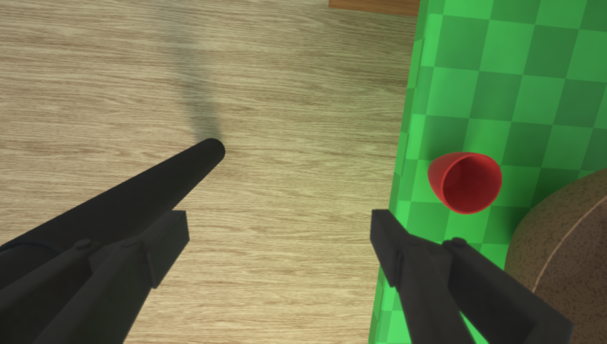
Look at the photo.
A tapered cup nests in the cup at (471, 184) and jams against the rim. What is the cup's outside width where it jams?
53 mm
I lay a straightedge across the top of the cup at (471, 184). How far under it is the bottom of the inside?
45 mm
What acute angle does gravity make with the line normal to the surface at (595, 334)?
50°
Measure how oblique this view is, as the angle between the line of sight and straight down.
14°
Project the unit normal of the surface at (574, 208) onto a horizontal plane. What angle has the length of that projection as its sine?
77°
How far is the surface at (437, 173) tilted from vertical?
7°
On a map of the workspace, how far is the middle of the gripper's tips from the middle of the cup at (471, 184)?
172 mm
